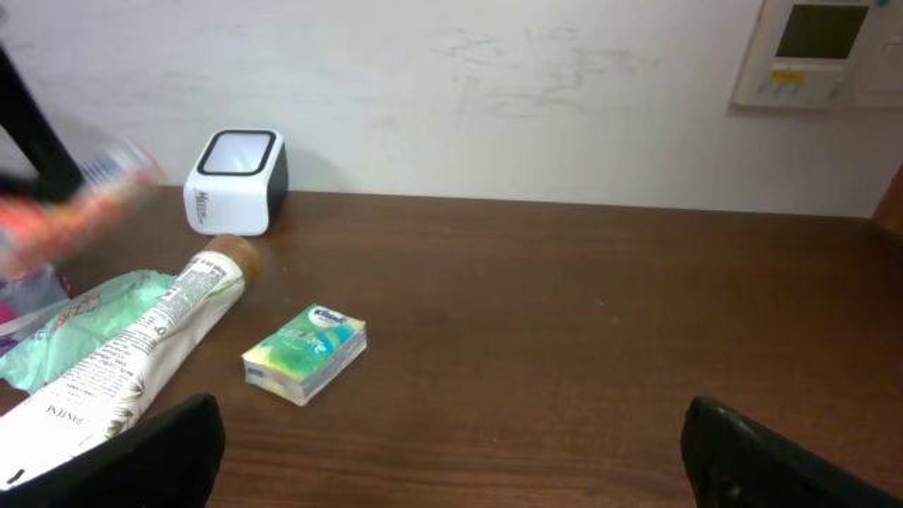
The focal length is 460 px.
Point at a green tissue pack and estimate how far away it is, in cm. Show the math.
Location: (292, 364)
Opposite edges: (264, 388), (342, 315)
Span in pixels = sqrt((342 - 264)^2 + (388 - 315)^2) = 107 px
True span ≈ 7.3 cm
Distance = focal length * true span / span in pixels = 460 * 7.3 / 107 = 31.4 cm
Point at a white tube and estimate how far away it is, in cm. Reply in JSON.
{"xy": [92, 402], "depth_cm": 26.5}
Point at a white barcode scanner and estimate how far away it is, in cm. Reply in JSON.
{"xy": [236, 185], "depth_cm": 48.8}
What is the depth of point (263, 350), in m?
0.312
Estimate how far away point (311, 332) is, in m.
0.331
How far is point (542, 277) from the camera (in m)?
0.461
